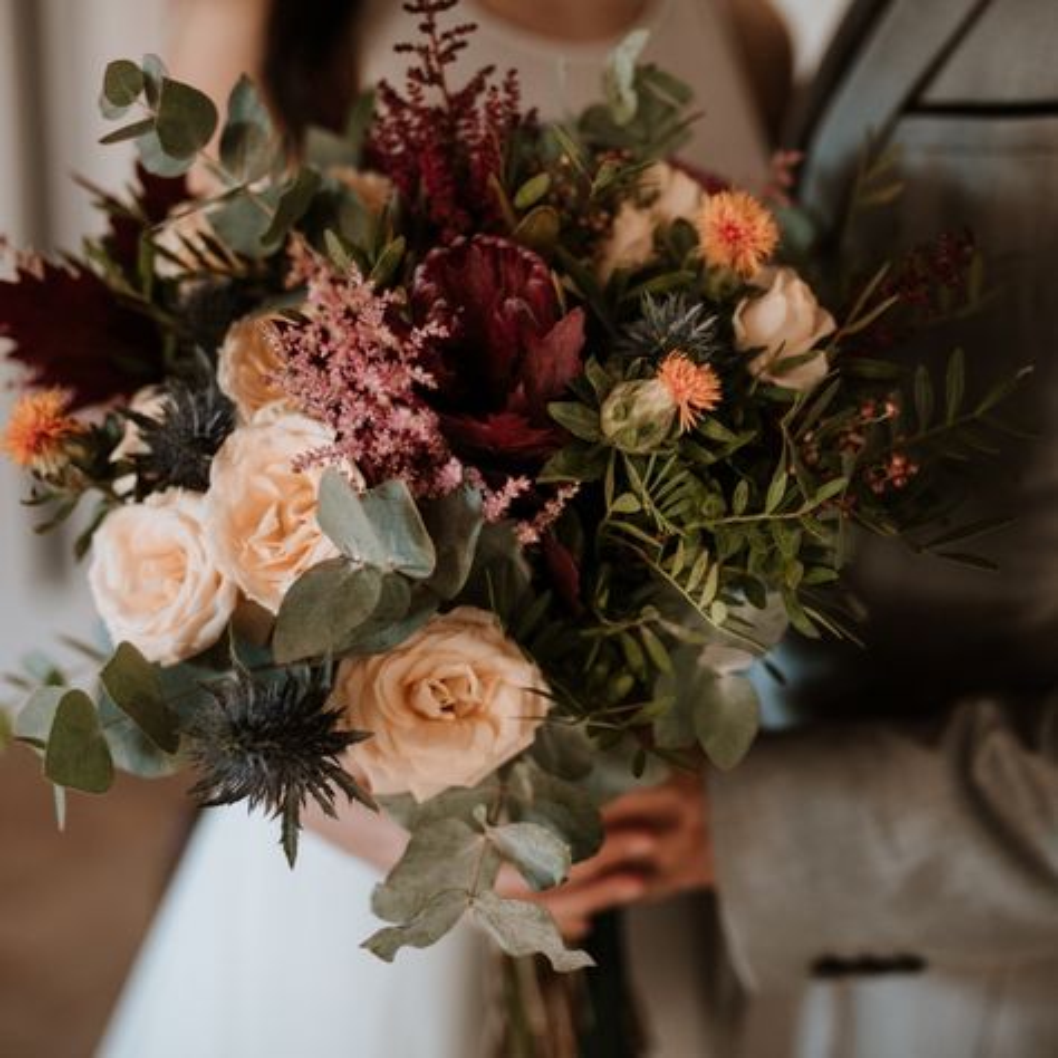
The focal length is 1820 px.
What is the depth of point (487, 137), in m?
0.704
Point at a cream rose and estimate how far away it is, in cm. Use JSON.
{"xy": [440, 706], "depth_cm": 67.1}
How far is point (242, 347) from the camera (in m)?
0.698
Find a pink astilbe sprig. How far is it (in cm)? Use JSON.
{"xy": [364, 378], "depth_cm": 62.1}
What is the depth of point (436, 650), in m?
0.661
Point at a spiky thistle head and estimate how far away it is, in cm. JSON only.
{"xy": [273, 748], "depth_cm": 63.4}
